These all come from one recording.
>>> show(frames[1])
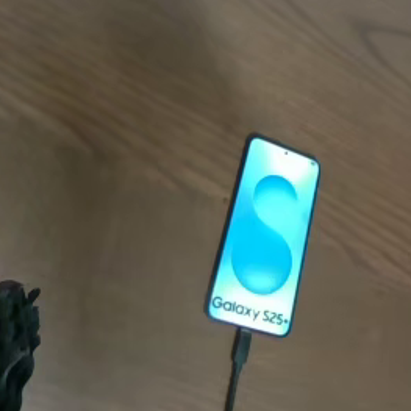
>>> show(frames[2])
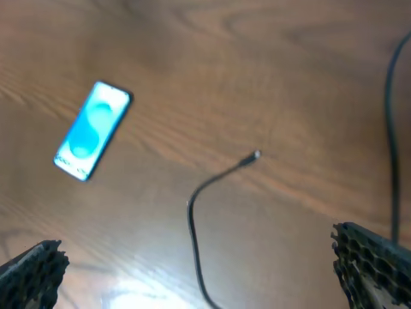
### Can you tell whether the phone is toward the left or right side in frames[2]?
left

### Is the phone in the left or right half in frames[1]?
right

